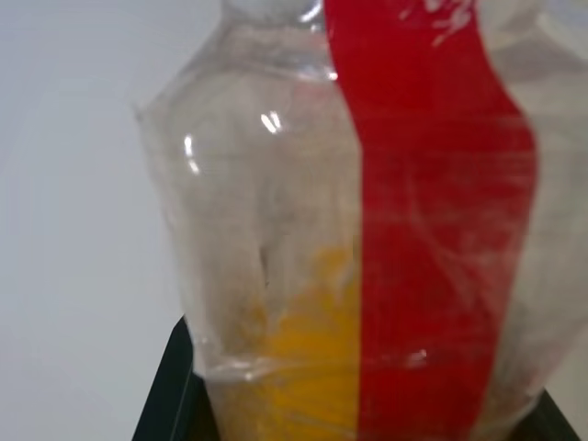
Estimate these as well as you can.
What distance is point (172, 344) from the camera at? Measure in millimetres. -> Looks like 68mm.
